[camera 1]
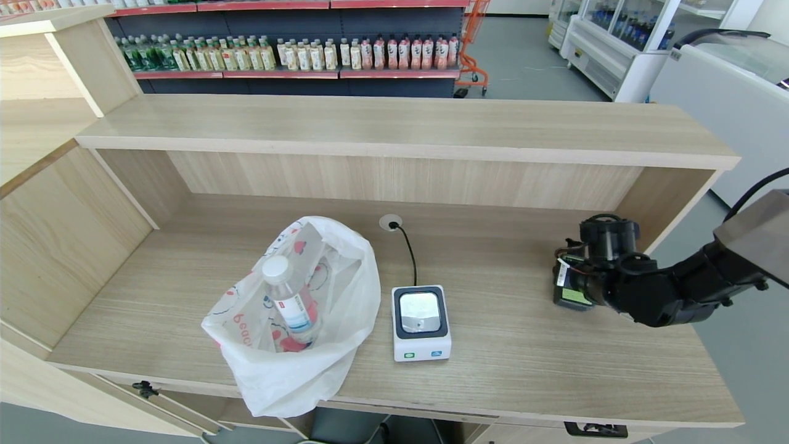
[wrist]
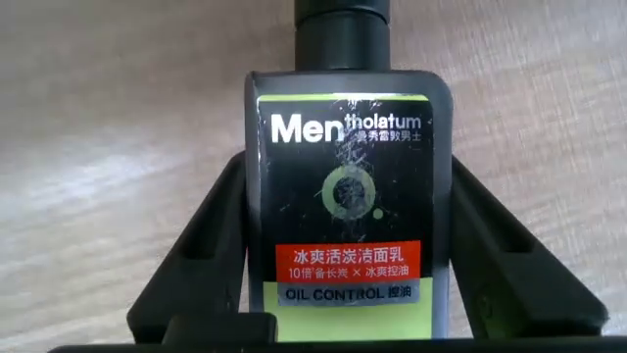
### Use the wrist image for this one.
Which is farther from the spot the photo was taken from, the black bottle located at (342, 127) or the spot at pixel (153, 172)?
The spot at pixel (153, 172)

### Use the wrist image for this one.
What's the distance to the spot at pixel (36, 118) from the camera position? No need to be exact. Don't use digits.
Fourteen centimetres

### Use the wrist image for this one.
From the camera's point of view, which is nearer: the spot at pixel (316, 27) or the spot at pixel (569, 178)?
The spot at pixel (316, 27)

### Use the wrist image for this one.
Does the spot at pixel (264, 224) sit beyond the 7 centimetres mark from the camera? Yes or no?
Yes

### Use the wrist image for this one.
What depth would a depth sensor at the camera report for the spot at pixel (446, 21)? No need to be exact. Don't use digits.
Fifteen centimetres

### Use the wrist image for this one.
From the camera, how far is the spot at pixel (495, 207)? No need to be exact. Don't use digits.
Nine centimetres

